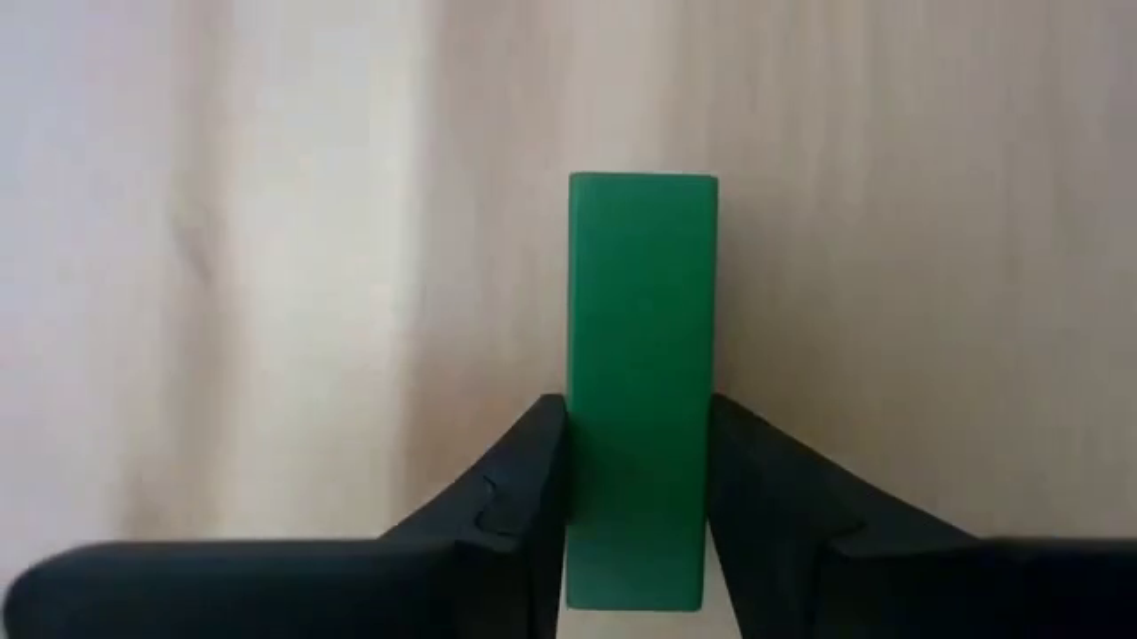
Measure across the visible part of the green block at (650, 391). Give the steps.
Real span ≈ 2.3 cm
Opposite edges: (567, 390), (711, 393)
Span in pixels = √((711 - 567)² + (393 - 390)²) = 144 px
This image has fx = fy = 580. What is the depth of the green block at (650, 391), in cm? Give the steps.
Distance = focal length · real span / span in pixels = 580 · 2.3 / 144 = 9.3 cm
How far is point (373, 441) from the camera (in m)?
0.117
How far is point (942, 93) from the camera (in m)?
0.108
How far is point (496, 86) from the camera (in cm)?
11.1
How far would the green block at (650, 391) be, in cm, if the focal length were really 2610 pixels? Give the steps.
Distance = focal length · real span / span in pixels = 2610 · 2.3 / 144 = 41.7 cm
